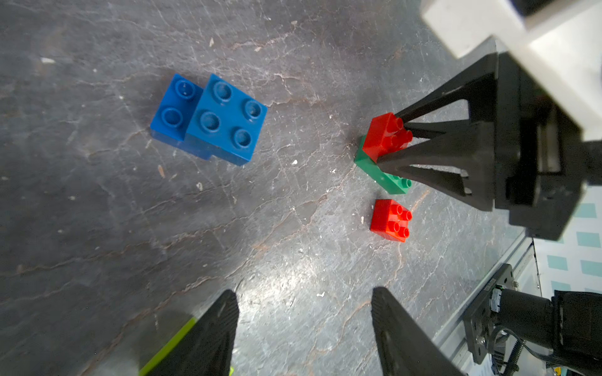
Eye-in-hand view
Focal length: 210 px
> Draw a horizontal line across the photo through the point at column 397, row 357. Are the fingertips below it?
No.
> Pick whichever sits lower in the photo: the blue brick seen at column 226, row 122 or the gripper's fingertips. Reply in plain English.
In the photo, the gripper's fingertips appear lower than the blue brick seen at column 226, row 122.
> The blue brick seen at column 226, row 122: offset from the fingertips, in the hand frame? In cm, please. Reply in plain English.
3.8 cm to the left, 6.6 cm up and 4.5 cm forward, gripper frame.
